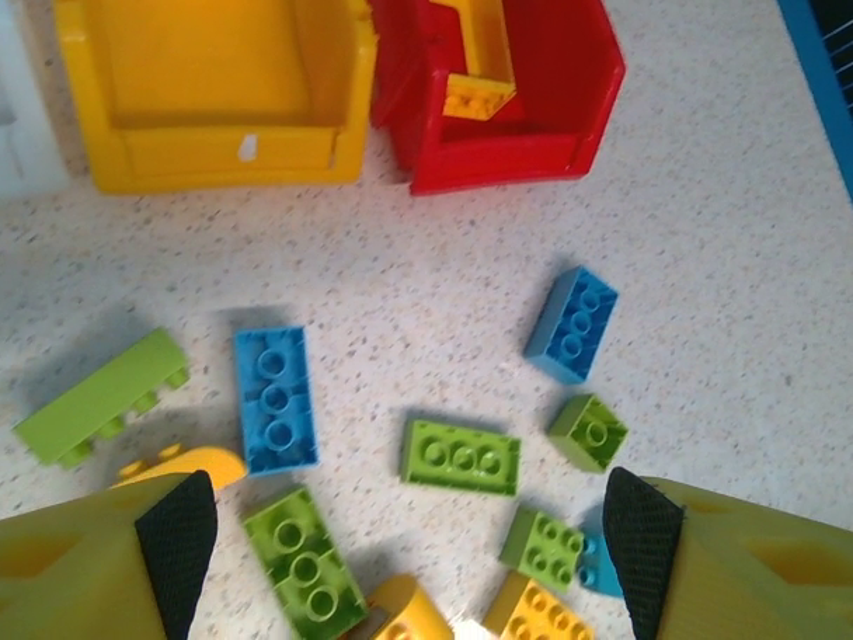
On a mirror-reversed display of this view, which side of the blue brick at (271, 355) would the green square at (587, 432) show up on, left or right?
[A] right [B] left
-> B
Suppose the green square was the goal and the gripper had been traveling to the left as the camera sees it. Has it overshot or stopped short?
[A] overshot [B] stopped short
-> A
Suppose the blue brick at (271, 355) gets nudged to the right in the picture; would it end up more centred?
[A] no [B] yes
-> B
